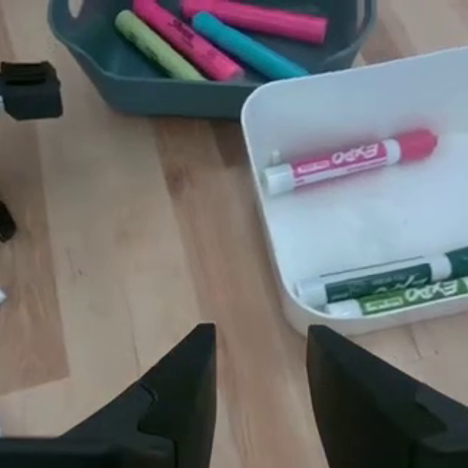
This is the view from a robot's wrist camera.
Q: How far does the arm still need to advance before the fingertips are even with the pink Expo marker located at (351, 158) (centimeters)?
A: About 21.7 centimeters, forward only.
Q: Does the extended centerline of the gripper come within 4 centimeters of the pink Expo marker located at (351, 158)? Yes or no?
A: No.
